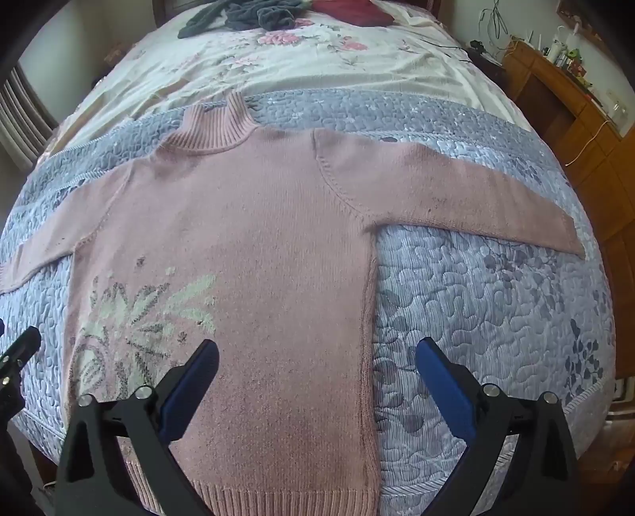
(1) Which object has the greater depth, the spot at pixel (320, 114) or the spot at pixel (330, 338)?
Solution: Farther: the spot at pixel (320, 114)
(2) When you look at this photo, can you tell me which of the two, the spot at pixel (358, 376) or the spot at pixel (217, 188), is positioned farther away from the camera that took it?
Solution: The spot at pixel (217, 188).
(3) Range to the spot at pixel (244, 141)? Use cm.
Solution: I'd estimate 33.6 cm.
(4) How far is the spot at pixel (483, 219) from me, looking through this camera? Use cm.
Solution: Depth: 26.9 cm.
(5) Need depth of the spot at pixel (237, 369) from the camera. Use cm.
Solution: 21.1 cm from the camera.
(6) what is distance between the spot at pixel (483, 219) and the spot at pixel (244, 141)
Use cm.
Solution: Just about 37.3 cm.
